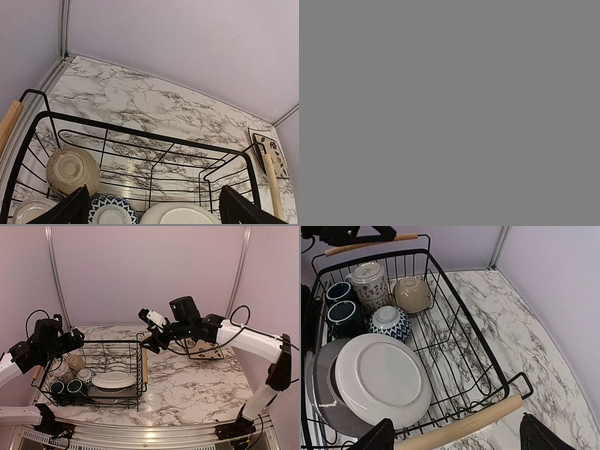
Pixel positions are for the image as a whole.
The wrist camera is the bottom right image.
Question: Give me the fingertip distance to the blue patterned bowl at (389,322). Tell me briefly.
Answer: About 318 mm straight-line.

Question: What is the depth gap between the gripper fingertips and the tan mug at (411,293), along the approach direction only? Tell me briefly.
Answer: 367 mm.

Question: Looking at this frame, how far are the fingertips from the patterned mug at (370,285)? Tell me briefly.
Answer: About 363 mm from the patterned mug at (370,285).

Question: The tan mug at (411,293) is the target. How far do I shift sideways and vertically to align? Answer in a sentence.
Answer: Jog 108 mm to the left and 21 mm up.

